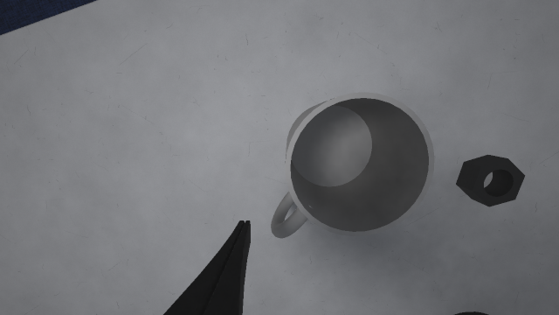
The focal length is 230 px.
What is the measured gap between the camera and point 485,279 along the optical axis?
0.778 ft

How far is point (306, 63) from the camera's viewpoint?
0.677 feet

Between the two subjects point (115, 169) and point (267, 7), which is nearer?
point (267, 7)

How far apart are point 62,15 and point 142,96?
9.7 cm

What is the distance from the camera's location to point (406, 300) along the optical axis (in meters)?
0.245

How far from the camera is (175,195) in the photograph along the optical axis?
0.234 m

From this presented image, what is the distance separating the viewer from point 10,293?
0.263m

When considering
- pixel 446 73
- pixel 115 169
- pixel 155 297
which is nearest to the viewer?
pixel 446 73

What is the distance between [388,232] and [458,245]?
0.235 feet

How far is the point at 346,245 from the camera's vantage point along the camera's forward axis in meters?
0.236

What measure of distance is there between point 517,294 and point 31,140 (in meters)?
0.519

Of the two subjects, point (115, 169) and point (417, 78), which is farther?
point (115, 169)

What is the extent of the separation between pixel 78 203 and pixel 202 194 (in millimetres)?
132

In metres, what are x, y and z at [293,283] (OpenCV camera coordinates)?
(0.015, 0.135, 0.247)

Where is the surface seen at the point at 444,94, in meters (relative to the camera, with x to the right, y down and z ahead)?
(0.148, -0.056, 0.207)

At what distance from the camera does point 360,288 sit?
24.4cm

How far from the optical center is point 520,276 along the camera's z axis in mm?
235

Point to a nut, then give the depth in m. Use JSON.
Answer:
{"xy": [499, 184], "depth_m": 0.210}
